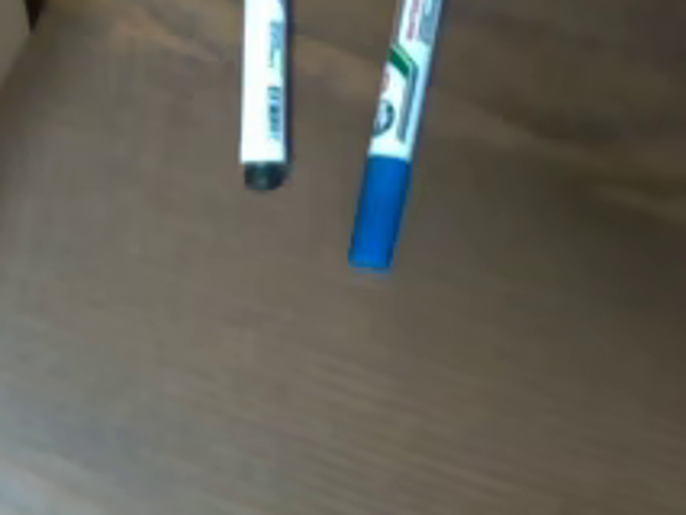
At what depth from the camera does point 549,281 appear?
0.400 metres

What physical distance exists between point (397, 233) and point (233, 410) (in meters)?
0.084

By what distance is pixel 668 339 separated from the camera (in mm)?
406

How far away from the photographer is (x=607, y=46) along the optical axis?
41.8cm

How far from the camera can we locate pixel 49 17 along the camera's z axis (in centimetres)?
37.6

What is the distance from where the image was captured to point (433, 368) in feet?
1.270

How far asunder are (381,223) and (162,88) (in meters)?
0.092

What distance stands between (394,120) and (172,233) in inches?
3.41

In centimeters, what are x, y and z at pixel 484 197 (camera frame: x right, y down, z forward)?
(4.8, -2.1, 40.0)

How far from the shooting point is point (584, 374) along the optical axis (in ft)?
1.306

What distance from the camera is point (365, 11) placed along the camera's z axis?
0.401m

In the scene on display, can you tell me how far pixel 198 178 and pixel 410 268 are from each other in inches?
3.24

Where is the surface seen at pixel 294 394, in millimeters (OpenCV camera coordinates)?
(-18, 48, 375)

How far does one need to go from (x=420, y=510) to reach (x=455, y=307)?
73 mm

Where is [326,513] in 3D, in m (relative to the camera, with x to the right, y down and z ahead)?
(-0.007, 0.090, 0.372)

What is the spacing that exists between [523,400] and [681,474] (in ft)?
0.196

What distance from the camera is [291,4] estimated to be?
39.6 centimetres

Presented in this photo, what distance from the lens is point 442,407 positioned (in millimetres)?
386
